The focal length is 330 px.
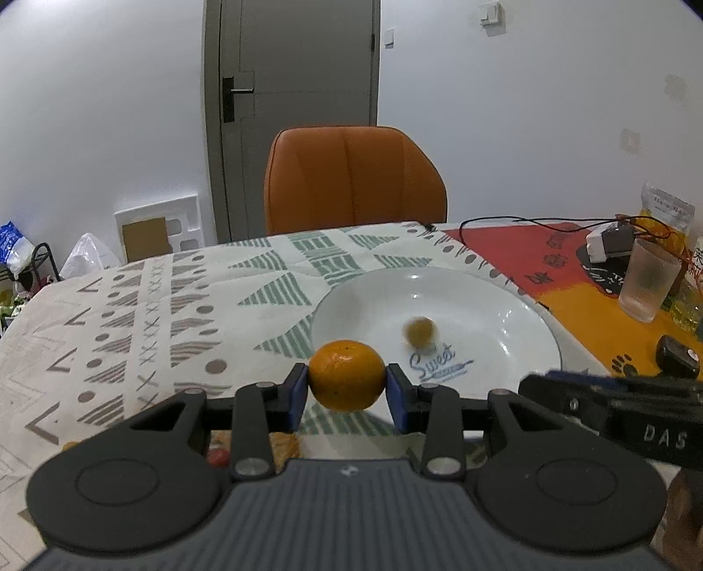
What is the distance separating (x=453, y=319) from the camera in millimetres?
309

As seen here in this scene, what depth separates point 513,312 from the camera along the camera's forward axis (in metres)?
0.283

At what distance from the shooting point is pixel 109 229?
132.3 centimetres

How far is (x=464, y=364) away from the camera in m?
0.263

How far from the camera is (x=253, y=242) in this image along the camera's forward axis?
1.546 ft

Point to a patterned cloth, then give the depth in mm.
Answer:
(176, 299), 337 mm

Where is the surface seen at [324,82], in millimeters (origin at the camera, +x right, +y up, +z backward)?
(-122, 1063, -1400)

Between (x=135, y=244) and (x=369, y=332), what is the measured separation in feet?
5.116

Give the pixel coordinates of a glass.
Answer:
[646, 281]

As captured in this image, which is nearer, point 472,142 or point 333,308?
point 333,308

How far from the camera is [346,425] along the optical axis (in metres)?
0.213

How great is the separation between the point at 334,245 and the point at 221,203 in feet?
4.225

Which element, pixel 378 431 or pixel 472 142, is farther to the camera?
pixel 472 142

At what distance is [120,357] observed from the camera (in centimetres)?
24.8

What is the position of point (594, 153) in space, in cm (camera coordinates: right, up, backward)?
(62.9, 35.7, -60.2)

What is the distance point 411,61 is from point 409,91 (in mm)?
152

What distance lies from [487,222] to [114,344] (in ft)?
2.120

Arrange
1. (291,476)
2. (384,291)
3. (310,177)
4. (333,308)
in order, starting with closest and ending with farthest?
(291,476) < (333,308) < (384,291) < (310,177)

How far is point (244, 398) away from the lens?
0.092 meters
